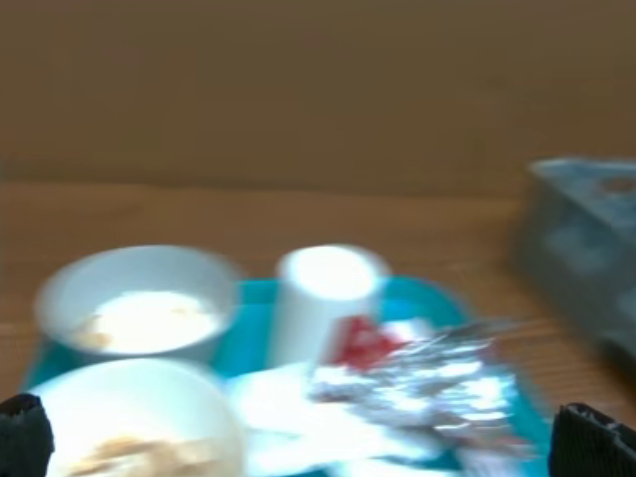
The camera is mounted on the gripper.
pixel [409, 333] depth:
39.9 centimeters
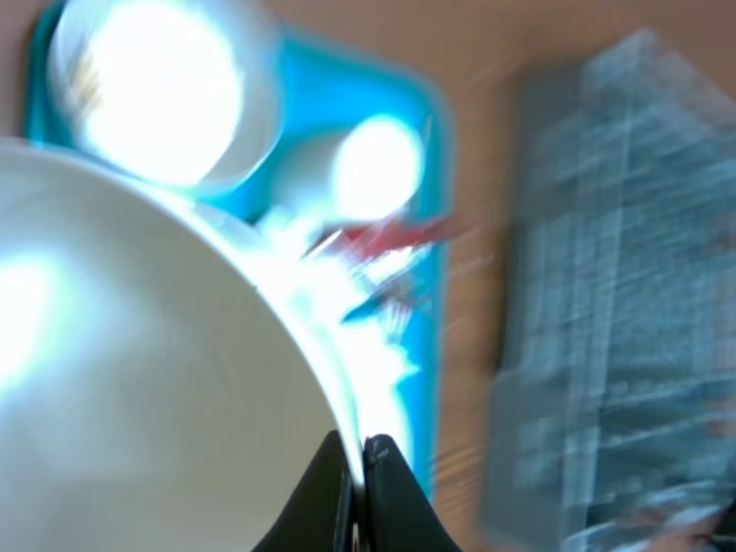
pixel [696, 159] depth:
67.7 centimeters
